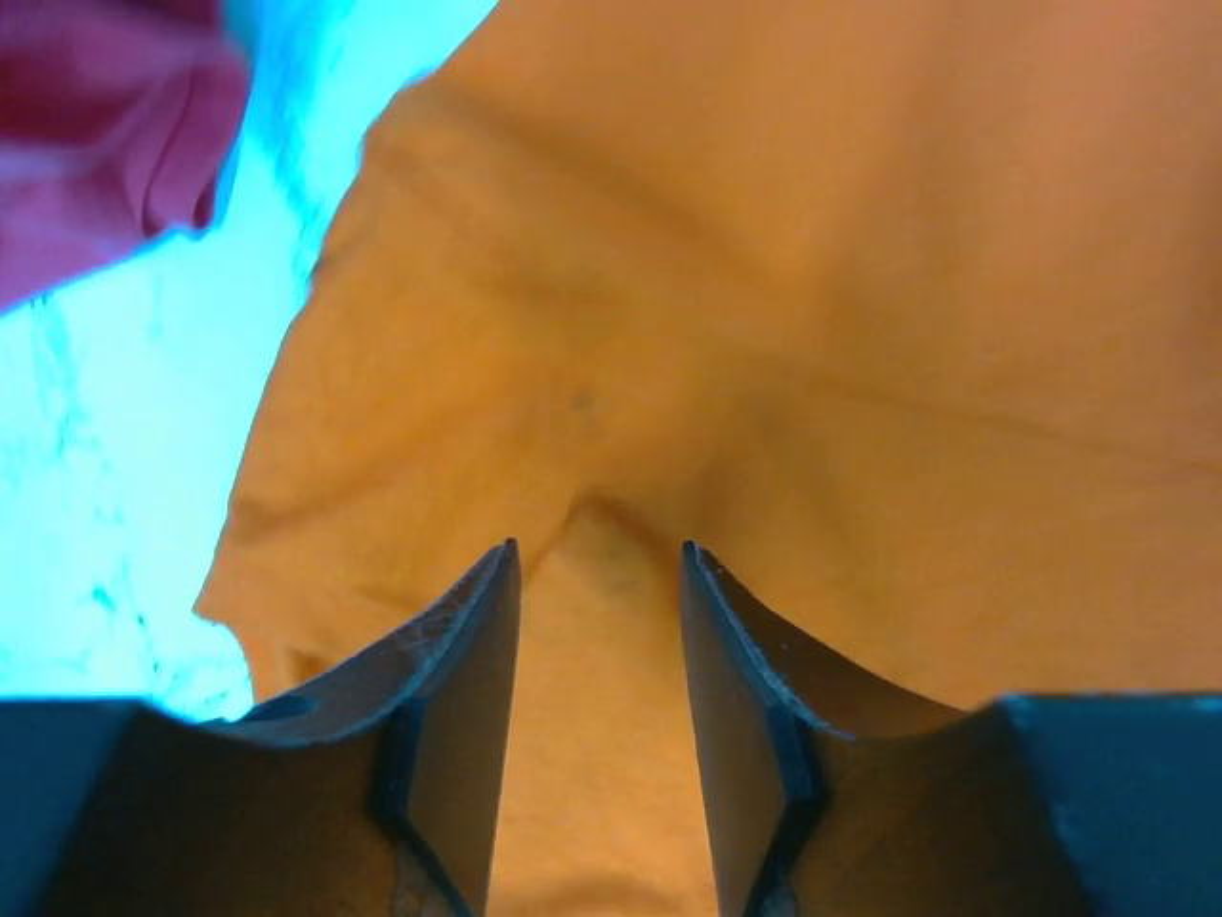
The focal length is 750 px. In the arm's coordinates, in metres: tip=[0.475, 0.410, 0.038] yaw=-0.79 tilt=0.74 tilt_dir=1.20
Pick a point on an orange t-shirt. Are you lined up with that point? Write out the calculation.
Orange t-shirt: pixel (821, 291)
Spot straight below the gripper: (627, 538)
Offset right in the image ≈ 0.040 m
Offset up in the image ≈ 0.053 m
Image right, in the arm's axes = (cos(yaw), sin(yaw)) = (cos(-0.79), sin(-0.79)) = (0.704, -0.710)
Image up, in the arm's axes = (-sin(yaw), cos(yaw)) = (0.710, 0.704)
Move = offset right · image right + offset up · image up = 0.040 · (0.704, -0.710) + 0.053 · (0.710, 0.704) = (0.066, 0.009) m
New position = tip + move = (0.475, 0.410) + (0.066, 0.009) = (0.541, 0.419) m
Length of the move = √(0.066² + 0.009²) = 0.067 m
Lined up (within 0.02 m)? 0.067 ≥ 0.02, so no
